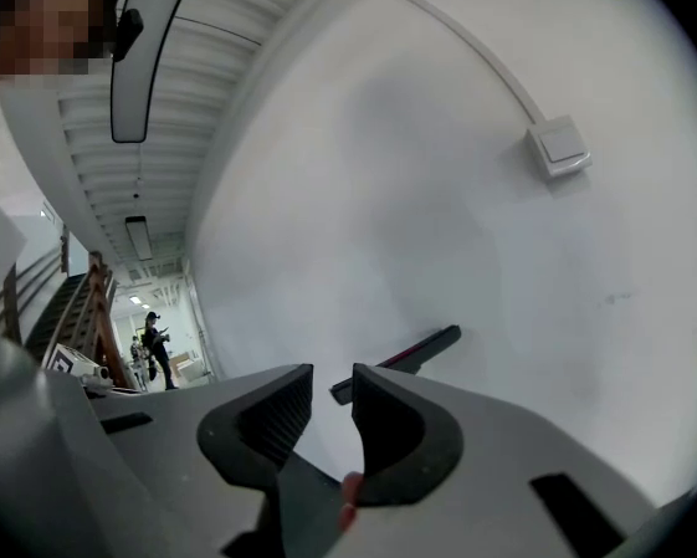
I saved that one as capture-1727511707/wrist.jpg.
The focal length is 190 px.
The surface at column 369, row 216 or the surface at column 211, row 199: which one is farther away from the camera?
the surface at column 211, row 199
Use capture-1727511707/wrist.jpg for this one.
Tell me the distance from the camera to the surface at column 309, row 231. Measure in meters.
0.579 m
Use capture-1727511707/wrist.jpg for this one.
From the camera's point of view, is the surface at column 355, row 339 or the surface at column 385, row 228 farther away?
the surface at column 355, row 339
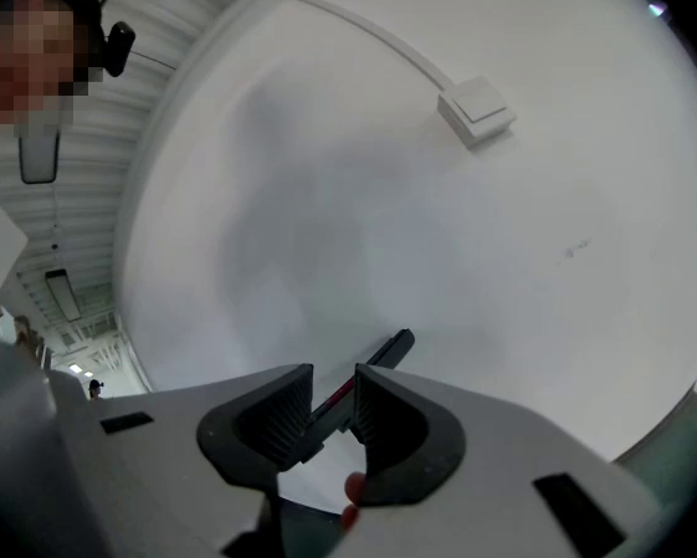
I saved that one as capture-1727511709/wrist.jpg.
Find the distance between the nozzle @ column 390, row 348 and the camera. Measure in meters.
0.273 m
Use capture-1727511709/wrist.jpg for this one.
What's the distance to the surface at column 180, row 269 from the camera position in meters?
0.554 m
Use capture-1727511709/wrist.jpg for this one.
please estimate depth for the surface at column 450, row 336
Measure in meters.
0.305 m
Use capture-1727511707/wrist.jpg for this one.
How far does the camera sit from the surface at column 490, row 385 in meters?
0.332 m
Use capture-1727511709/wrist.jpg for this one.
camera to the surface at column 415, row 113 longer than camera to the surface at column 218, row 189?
no
